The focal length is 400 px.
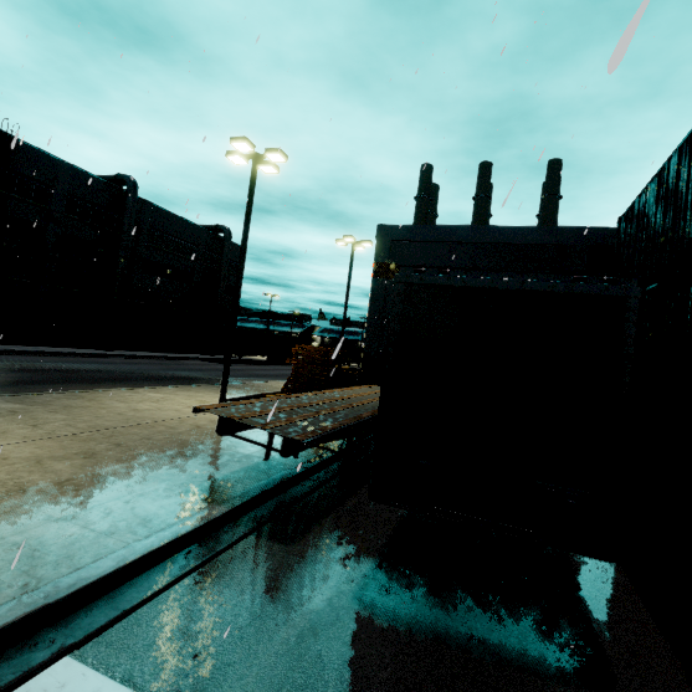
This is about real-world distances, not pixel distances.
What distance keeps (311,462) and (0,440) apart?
20.8ft

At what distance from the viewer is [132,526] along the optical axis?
18.2 feet

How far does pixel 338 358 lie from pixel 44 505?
1244 cm

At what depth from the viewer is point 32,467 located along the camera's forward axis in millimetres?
7221

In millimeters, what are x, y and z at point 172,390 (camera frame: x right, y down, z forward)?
(-7582, 1933, 17738)

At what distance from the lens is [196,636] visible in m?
4.06

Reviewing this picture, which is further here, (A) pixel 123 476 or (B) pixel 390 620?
(A) pixel 123 476

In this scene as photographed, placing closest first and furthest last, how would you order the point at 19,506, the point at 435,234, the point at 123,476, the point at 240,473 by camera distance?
the point at 19,506
the point at 123,476
the point at 240,473
the point at 435,234

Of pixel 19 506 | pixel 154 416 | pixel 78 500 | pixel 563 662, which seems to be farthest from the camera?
pixel 154 416

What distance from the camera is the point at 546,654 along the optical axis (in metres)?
4.30

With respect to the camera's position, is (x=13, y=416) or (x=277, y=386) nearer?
(x=13, y=416)

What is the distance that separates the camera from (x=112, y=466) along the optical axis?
7719mm

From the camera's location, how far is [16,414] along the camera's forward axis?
10.7 m

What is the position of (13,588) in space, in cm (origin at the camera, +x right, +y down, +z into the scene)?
(-323, 235, 406)

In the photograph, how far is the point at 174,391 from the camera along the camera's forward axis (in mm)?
17480

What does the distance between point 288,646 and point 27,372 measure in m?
21.8

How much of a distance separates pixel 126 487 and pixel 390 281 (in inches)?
797

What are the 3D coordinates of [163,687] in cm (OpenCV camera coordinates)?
(-152, 284, 346)

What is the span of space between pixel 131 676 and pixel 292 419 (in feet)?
13.6

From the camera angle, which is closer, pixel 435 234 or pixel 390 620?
pixel 390 620

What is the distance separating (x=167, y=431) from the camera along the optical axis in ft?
35.2

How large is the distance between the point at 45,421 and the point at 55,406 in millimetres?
2029

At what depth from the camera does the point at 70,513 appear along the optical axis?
5.71 meters
